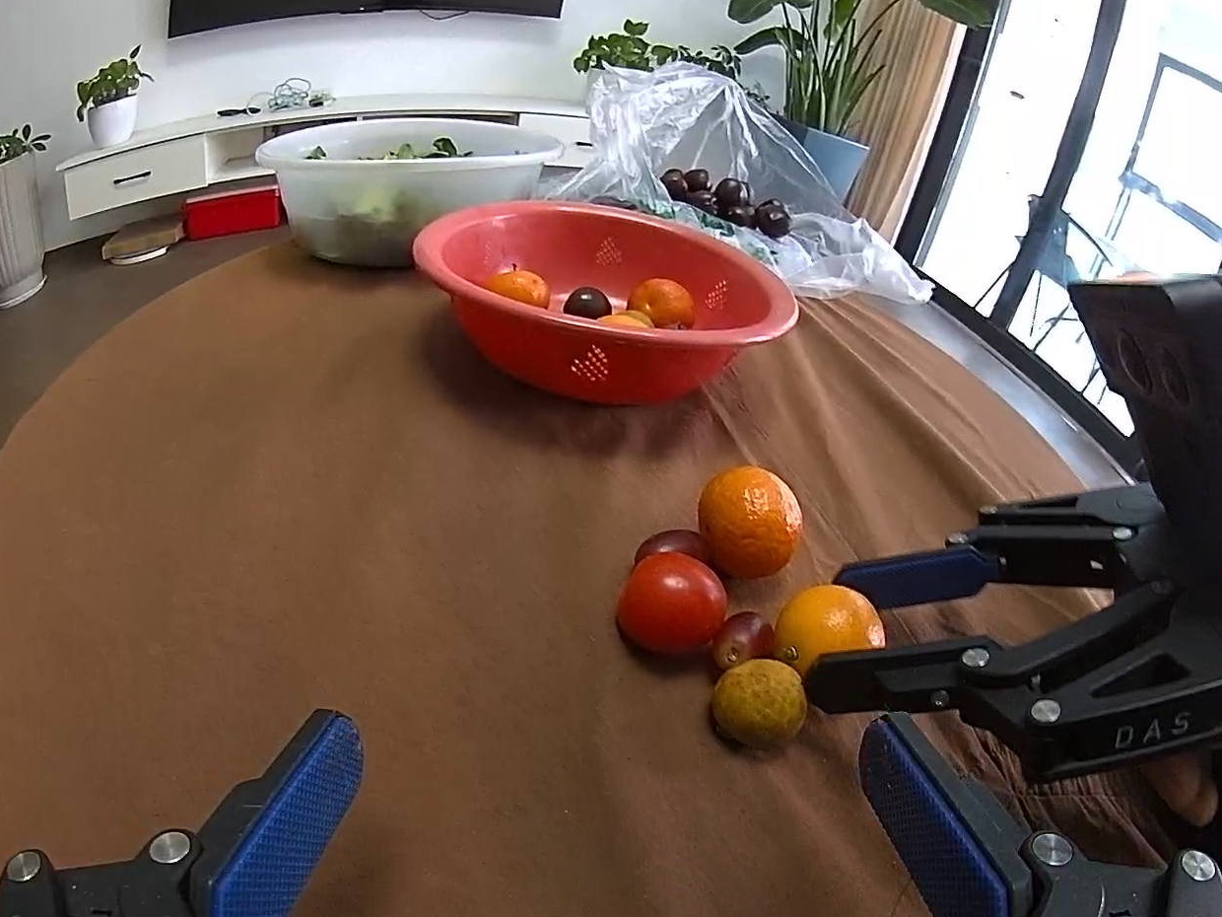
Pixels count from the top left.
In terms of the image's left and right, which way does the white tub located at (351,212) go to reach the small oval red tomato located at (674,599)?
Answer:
right
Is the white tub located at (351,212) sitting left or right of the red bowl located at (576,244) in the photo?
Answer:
left
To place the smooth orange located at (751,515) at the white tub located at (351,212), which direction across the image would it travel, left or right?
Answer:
left
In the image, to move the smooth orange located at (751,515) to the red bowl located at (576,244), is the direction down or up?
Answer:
up
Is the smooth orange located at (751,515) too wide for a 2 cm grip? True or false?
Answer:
True
